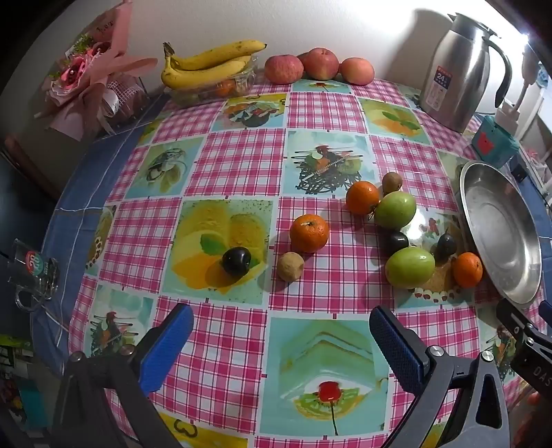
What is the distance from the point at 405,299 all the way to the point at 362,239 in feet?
0.255

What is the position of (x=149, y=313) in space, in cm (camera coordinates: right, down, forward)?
(-14.4, 7.8, 19.4)

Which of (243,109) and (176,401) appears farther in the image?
(243,109)

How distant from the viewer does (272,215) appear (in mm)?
229

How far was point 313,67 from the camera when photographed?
32.0 centimetres

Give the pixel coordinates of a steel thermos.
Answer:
(461,69)

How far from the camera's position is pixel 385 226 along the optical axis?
0.196 meters

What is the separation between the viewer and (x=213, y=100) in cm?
33.9

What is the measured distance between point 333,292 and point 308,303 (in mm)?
26

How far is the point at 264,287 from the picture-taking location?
199mm

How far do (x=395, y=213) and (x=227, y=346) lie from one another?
0.205 metres

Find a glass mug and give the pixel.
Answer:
(33, 272)

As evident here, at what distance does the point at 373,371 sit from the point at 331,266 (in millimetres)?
112

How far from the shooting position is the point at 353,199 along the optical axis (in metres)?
0.200

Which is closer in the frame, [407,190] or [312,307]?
[312,307]

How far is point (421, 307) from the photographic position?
6.93 inches

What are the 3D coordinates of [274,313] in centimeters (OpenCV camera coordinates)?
(-0.5, 6.5, 18.8)

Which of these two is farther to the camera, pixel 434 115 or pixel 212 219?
pixel 434 115

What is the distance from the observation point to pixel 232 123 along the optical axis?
0.972ft
